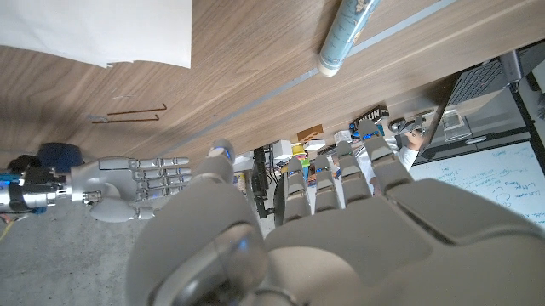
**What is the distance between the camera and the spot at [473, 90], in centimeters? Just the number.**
68.7

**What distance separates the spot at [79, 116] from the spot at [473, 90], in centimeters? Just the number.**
116.5

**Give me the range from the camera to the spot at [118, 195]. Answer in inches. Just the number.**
13.8

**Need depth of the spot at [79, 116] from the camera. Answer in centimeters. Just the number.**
37.0

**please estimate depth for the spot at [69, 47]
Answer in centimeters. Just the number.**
22.6

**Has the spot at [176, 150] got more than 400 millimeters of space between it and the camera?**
yep

